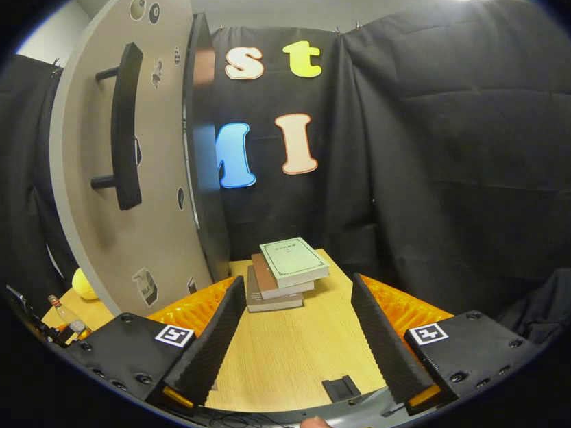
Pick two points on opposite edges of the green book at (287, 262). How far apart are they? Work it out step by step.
Real span ≈ 16.3 cm
Edge pixels: (269, 266), (320, 255)
Apparent span = sqrt((320 - 269)^2 + (266 - 255)^2) = 52 px
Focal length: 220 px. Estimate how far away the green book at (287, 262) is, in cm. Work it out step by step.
Depth = focal length * real span / apparent span = 220 * 16.3 / 52 = 69.0 cm
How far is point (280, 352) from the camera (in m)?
0.39
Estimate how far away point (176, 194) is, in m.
0.32
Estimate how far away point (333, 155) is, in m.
1.00
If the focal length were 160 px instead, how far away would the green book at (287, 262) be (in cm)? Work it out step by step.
Depth = focal length * real span / apparent span = 160 * 16.3 / 52 = 50.2 cm
